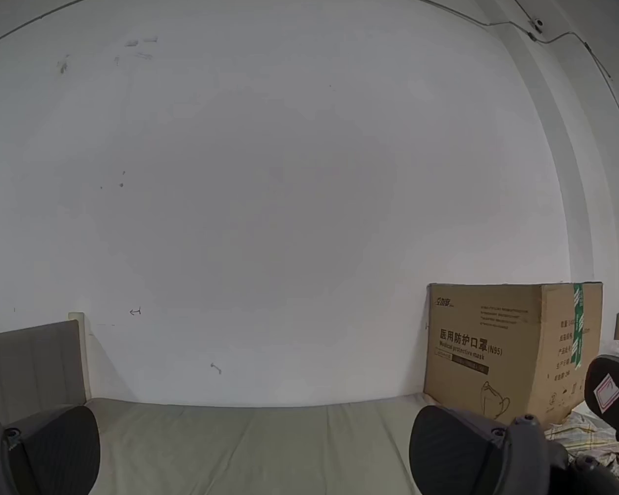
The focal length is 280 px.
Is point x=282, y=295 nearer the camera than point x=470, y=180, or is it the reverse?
point x=282, y=295
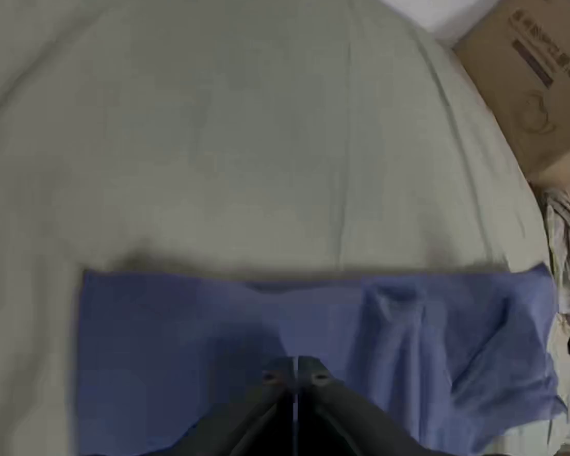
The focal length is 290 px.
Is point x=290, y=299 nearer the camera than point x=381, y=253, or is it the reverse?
point x=290, y=299
